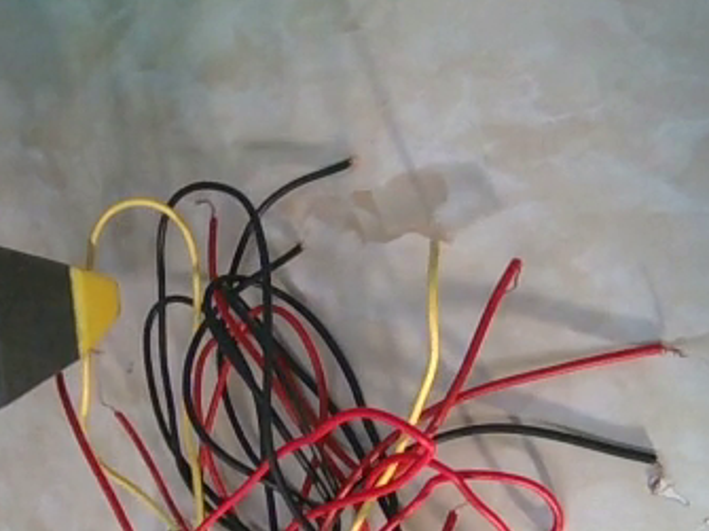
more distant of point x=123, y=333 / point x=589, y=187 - point x=123, y=333
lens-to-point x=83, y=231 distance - 41 cm
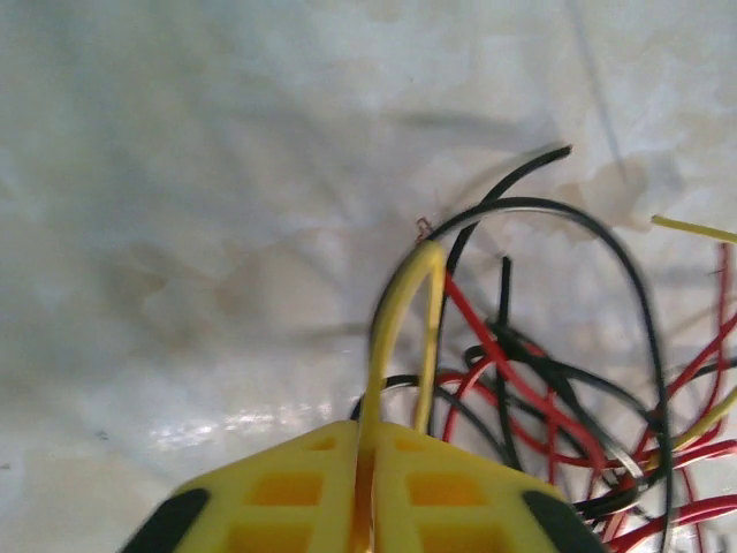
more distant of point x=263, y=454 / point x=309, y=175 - point x=309, y=175
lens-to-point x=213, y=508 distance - 6 cm
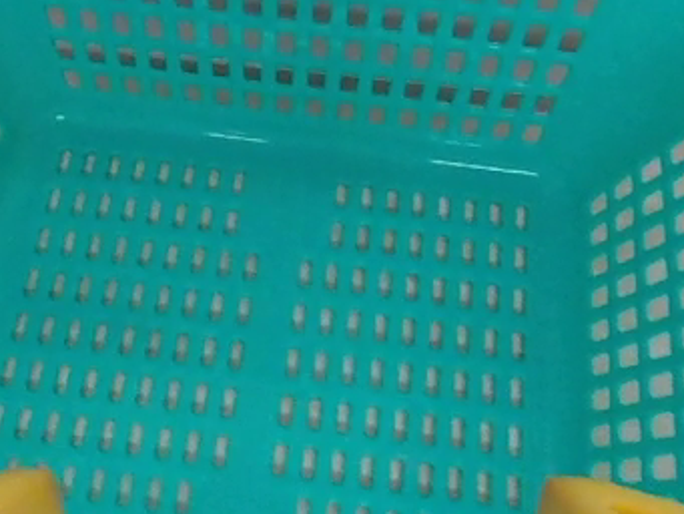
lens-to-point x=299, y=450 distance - 24 cm
